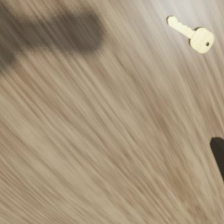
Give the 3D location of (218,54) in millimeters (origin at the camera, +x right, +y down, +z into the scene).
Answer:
(89, -46, 189)

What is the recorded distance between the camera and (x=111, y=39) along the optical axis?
178 millimetres

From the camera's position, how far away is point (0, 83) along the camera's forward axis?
0.192 m

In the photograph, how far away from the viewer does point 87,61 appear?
0.186 metres

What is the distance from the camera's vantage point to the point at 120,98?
0.673ft

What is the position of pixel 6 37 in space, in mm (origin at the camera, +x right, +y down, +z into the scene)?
(-81, -57, 172)

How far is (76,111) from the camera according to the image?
210 mm

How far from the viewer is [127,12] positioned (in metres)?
0.168

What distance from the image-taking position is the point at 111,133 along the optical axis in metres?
0.223

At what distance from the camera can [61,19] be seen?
0.551 feet

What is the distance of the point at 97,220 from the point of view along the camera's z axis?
0.297 m
